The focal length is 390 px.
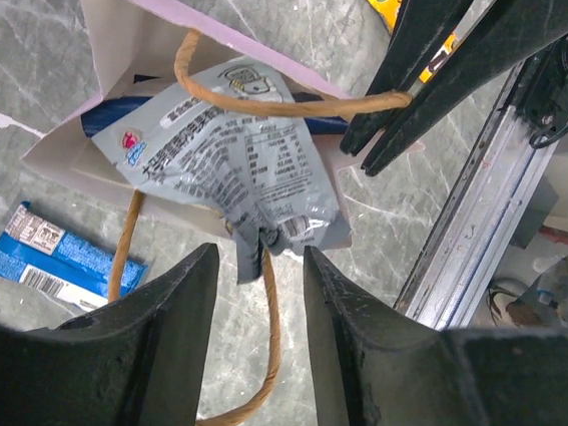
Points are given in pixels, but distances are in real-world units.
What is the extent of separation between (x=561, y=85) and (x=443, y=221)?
0.691 feet

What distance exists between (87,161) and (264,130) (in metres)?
0.079

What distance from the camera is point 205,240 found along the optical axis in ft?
1.205

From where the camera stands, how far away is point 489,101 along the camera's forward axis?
44.6 centimetres

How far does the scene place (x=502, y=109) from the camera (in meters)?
0.453

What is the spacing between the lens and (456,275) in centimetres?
46.4

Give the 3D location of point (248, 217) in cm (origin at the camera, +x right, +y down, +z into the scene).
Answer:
(-1.3, 0.1, 14.4)

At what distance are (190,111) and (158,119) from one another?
0.043ft

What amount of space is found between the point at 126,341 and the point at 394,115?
8.9cm

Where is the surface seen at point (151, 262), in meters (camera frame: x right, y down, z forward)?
(-0.121, 0.045, 0.356)

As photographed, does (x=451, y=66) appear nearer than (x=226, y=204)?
Yes

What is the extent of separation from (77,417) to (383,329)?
0.169 ft

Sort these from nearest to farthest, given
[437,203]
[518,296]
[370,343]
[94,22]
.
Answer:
[370,343] → [94,22] → [437,203] → [518,296]

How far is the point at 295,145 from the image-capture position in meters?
0.150

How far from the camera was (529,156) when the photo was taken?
1.554ft

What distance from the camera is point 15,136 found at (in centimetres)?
30.9

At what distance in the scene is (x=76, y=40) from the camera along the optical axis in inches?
12.32

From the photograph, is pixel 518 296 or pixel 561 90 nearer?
pixel 561 90

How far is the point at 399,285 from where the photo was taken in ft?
1.453

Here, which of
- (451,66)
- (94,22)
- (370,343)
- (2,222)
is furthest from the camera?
(2,222)

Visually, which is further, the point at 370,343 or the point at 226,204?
the point at 226,204

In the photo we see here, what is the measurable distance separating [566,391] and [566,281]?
1.341 m

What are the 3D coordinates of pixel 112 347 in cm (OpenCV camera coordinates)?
(-2.7, 2.1, 6.2)
